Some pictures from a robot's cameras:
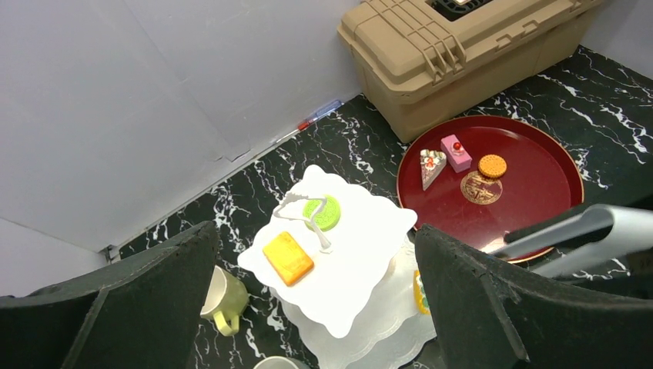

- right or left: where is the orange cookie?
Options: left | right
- right
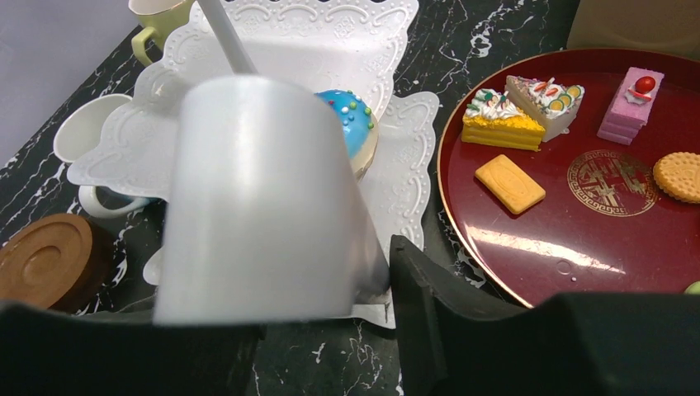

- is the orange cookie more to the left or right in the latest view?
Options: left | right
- right
